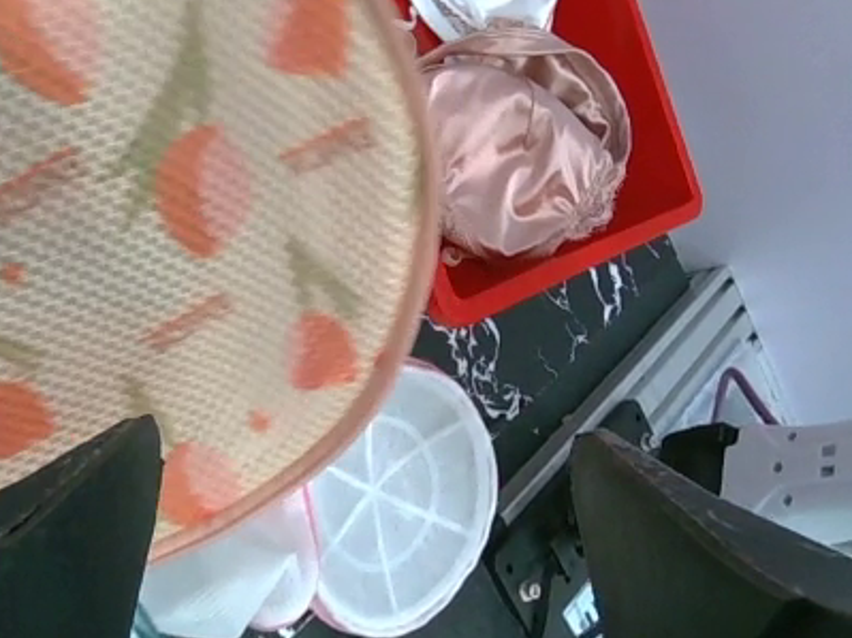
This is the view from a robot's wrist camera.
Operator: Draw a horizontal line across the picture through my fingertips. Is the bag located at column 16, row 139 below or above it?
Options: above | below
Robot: above
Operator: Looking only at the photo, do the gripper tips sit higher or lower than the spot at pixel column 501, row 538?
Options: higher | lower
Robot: higher
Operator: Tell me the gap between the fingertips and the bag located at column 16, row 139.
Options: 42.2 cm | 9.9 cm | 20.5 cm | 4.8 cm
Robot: 9.9 cm
